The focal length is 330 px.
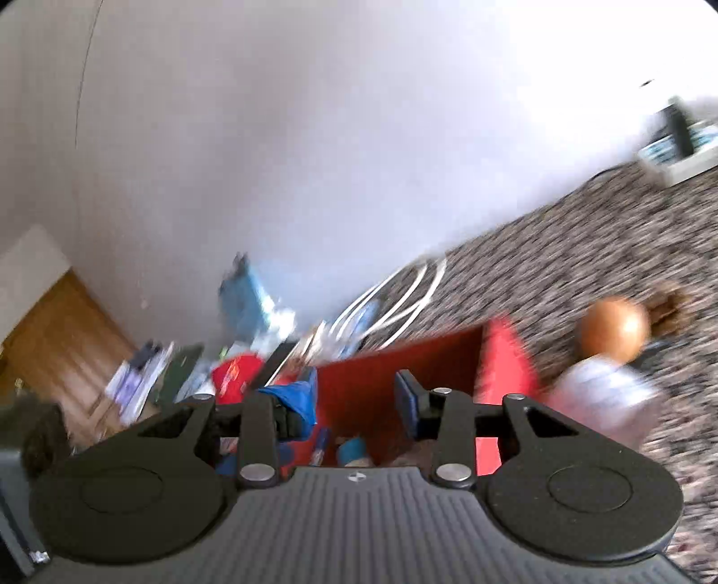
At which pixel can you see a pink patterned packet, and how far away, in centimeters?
(601, 404), 15.1 centimeters

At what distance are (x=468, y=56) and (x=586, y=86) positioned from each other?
0.198m

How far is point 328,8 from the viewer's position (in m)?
0.428

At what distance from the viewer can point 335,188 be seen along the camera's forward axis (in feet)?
2.223

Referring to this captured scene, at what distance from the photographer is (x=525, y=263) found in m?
0.437

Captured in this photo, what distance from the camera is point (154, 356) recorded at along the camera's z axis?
3.827 feet

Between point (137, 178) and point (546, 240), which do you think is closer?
point (546, 240)

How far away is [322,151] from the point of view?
0.631 m

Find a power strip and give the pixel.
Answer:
(677, 152)

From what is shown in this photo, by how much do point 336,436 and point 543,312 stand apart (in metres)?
0.296

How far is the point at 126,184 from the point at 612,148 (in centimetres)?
138.8

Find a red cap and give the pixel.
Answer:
[236,372]

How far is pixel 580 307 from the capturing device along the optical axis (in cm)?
30.6

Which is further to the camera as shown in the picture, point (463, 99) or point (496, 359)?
point (463, 99)

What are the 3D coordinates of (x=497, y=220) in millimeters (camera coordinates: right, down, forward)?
(261, -137, 578)

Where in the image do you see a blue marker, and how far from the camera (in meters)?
[320,444], 0.392 meters

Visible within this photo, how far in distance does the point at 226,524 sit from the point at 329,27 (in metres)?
0.657

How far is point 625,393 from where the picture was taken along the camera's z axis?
0.144m

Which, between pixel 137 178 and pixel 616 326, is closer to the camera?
pixel 616 326

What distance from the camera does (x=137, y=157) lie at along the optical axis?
85.0cm

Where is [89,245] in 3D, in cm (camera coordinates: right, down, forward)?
(-155.0, -27.8, 146.2)

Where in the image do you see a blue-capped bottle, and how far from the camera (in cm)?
(354,449), 34.3 cm
